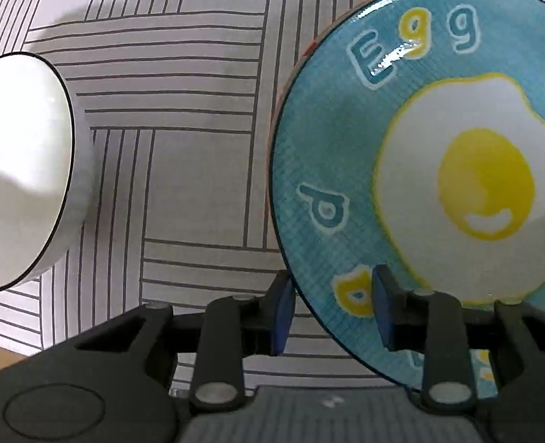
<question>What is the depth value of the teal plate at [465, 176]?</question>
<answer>Close to 17.6 centimetres.</answer>
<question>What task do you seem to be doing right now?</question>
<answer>I seem to be reaching for the round blue item with a fried egg design, perhaps to pick it up or move it.</answer>
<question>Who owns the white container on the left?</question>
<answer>I can't tell who owns it from this photo.</answer>
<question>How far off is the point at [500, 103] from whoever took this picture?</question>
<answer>Depth: 17.2 centimetres.</answer>
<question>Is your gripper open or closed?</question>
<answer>It's open.</answer>
